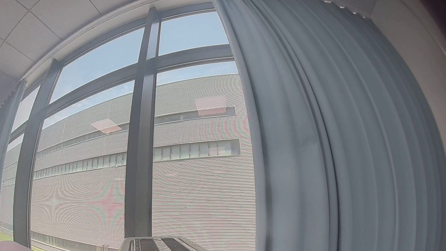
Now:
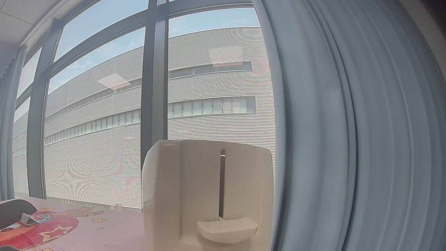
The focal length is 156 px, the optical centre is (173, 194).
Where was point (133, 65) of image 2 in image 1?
[125, 109]
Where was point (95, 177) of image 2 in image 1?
[82, 218]
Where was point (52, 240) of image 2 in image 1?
out of view
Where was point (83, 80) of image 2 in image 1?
[75, 119]
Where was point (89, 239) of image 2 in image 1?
out of view
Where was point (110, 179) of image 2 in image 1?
[96, 222]
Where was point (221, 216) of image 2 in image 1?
out of view
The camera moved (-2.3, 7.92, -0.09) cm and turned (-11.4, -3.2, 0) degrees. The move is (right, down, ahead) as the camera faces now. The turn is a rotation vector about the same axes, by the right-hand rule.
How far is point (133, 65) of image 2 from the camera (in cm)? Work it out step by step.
Match in image 1: (125, 109)
Lens distortion: too large to triangulate
Depth by eye: about 69.6 cm
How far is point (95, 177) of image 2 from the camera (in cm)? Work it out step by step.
Match in image 1: (82, 218)
Lens distortion: too large to triangulate
Depth by eye: about 94.1 cm
